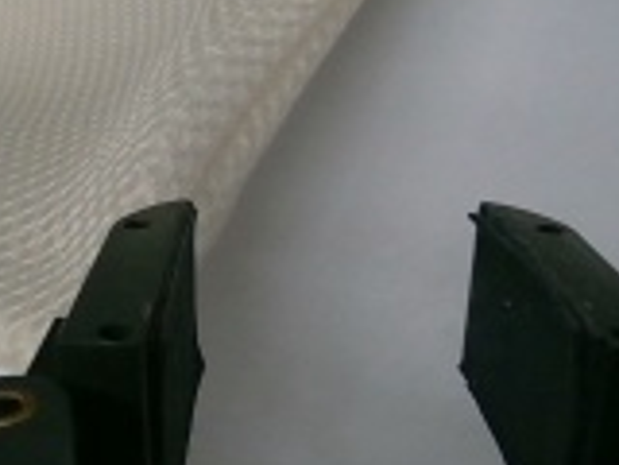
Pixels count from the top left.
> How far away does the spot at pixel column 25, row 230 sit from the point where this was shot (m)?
0.144 metres
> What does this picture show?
A dark two-fingered gripper is held over a plain greyish surface, with a cream woven-looking material at the upper left.
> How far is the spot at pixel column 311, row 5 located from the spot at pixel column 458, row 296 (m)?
0.068 metres
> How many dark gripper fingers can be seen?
There are two dark gripper fingers.
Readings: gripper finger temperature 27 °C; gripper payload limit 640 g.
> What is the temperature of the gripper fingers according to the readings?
27 °C
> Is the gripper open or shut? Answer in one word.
Open
